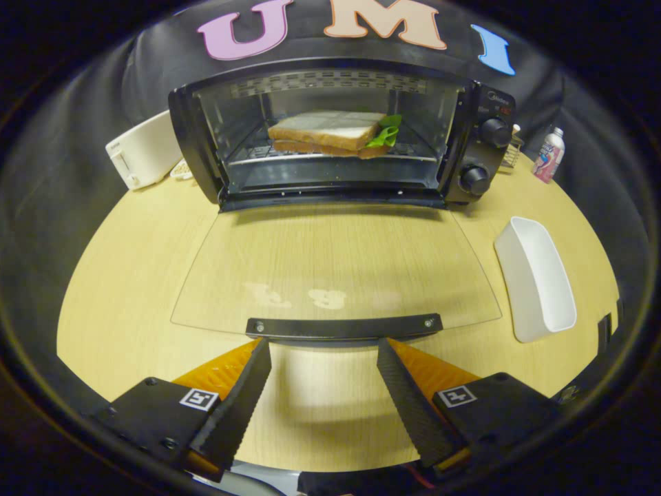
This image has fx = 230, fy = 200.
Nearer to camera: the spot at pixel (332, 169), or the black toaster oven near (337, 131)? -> the black toaster oven near (337, 131)
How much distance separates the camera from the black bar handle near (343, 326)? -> 156 millimetres
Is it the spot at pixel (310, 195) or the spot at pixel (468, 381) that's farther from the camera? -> the spot at pixel (310, 195)
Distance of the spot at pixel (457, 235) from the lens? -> 240 millimetres
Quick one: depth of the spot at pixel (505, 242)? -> 197 millimetres
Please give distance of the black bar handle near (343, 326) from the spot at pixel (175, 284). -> 187 millimetres
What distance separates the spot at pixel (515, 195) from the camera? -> 304 millimetres
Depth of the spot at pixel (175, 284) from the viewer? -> 202 millimetres
